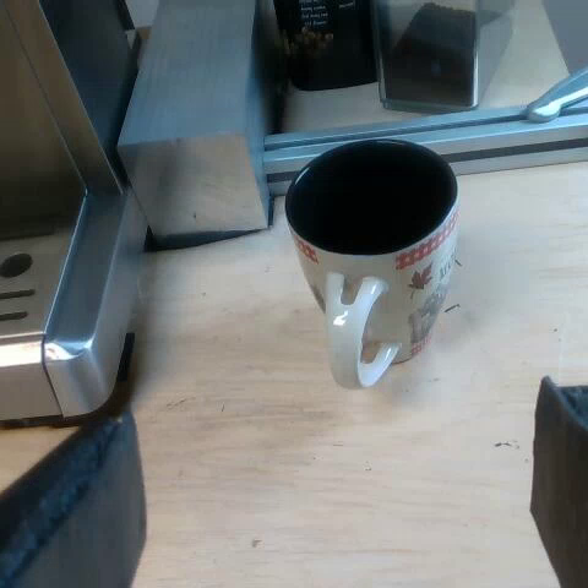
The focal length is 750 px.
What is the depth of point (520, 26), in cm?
62.9
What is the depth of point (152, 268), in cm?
49.8
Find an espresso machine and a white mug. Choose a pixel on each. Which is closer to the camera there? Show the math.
Espresso machine: at (7, 245), depth ≈ 44.3 cm
White mug: at (375, 257), depth ≈ 33.3 cm
Depths: 33.3 < 44.3
Answer: white mug
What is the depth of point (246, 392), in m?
0.416
